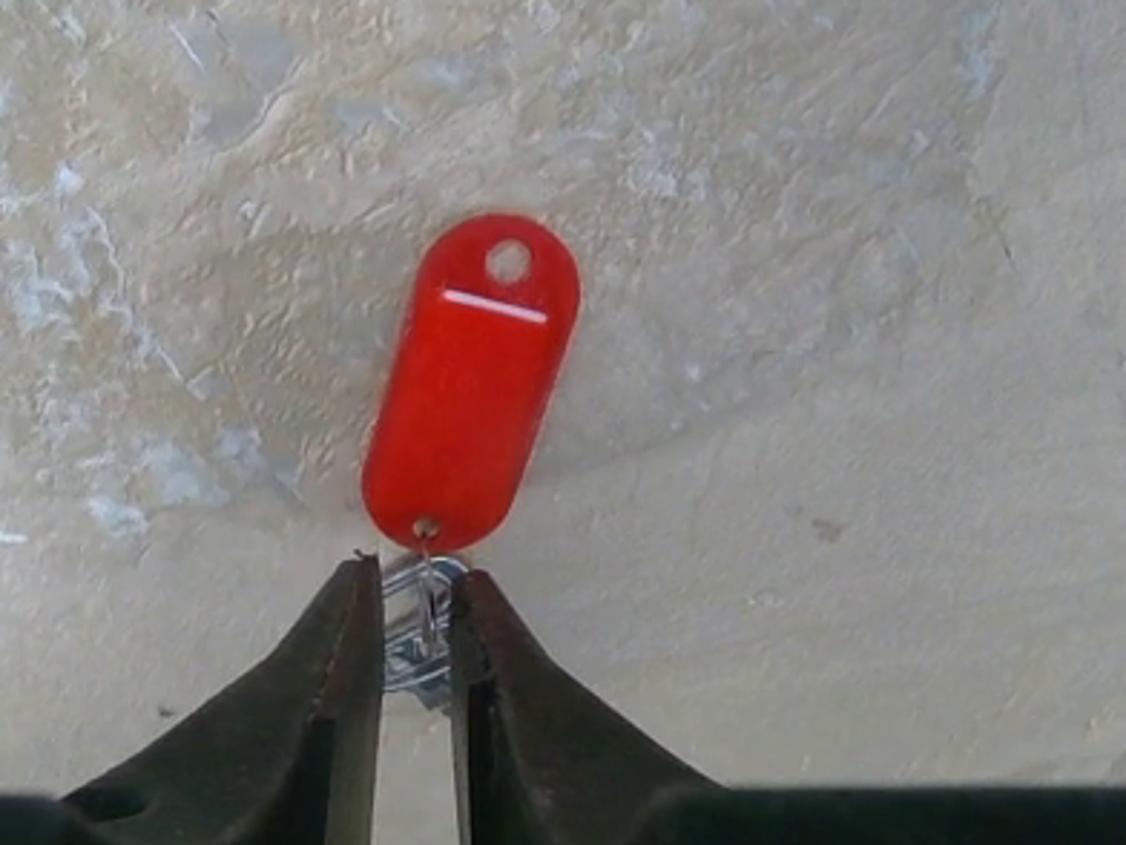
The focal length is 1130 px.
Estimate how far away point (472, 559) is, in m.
0.169
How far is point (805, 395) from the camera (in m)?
0.165
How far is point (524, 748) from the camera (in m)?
0.088
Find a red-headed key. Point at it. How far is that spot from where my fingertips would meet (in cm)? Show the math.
Where the fingertips would meet: at (426, 600), depth ≈ 15.0 cm
Red-headed key: at (489, 320), depth ≈ 14.6 cm
Forward = object depth − fingertip depth = 14.6 − 15.0 = -0.4 cm
Right of the fingertips ≈ 0.8 cm
Down from the fingertips ≈ -3.6 cm
Distance = √(forward² + right² + down²) = √((-0.4)² + 0.8² + (-3.6)²) = 3.7 cm
